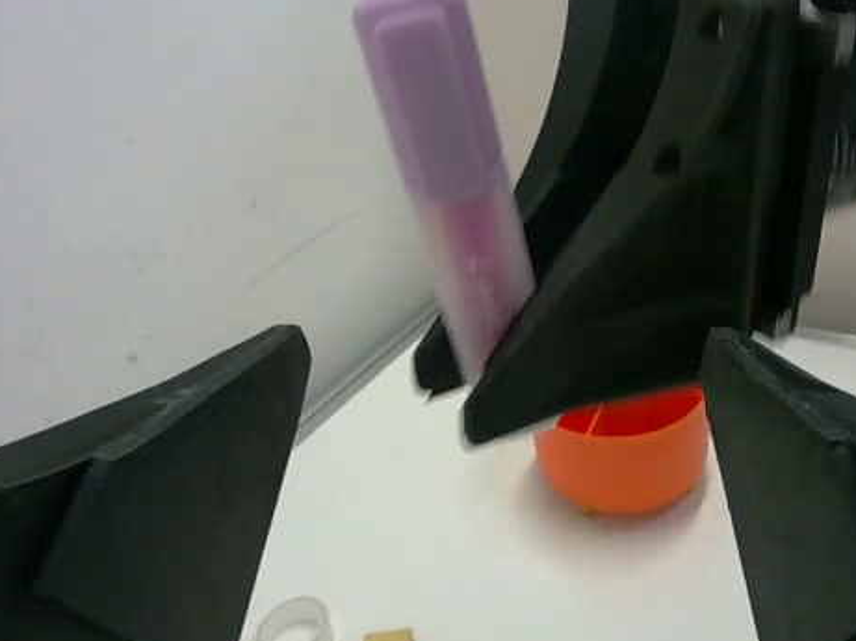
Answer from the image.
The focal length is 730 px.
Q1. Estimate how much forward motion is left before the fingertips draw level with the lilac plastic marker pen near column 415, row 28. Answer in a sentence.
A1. The approach depth from the fingertips to the lilac plastic marker pen is about 38 mm.

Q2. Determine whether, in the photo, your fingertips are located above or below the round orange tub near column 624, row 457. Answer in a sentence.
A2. In the photo, the fingertips are above the round orange tub near column 624, row 457.

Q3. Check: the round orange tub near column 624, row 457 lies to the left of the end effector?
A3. No.

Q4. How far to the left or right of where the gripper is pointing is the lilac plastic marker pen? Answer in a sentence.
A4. Relative to the jaws, the side-to-side position of the lilac plastic marker pen is 16 mm left.

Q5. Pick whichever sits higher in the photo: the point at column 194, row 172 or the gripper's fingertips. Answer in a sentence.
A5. The point at column 194, row 172 is higher in the photo.

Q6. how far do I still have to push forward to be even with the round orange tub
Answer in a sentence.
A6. Looking down the gripper's axis, the fingertips are behind the round orange tub by 142 mm.

